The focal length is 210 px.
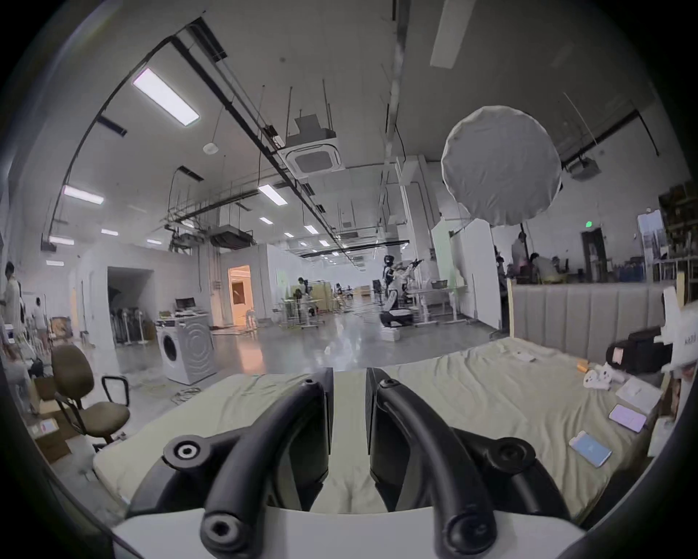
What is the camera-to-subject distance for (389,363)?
7.630ft

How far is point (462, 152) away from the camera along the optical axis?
1003mm

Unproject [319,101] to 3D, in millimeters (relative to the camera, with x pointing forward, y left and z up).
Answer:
(3510, 687, 4053)

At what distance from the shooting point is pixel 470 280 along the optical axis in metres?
3.413

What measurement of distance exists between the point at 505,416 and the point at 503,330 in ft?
8.640

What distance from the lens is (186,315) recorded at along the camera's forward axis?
209.3 cm

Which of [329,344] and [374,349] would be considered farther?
[329,344]

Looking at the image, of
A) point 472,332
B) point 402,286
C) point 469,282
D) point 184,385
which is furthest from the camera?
point 402,286

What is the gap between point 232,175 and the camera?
5478 mm

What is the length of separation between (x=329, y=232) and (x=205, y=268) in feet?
16.263

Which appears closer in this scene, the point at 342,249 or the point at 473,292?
the point at 473,292

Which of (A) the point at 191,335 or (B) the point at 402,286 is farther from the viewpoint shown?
(B) the point at 402,286

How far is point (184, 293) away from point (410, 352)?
7.494 metres

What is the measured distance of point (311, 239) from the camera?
7893mm

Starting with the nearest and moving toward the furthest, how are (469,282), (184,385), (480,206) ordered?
1. (480,206)
2. (184,385)
3. (469,282)

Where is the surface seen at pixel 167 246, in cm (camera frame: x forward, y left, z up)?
(553.8, 658.7, 122.5)

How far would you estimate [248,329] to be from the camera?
5989 millimetres

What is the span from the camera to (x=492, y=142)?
848 millimetres

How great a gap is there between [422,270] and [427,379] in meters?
5.292

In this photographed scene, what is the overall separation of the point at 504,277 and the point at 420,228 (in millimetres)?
2842

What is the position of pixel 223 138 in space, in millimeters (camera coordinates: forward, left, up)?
(3900, 3264, 3689)

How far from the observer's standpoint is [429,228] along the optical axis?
5927 millimetres

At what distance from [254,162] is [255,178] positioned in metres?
0.878
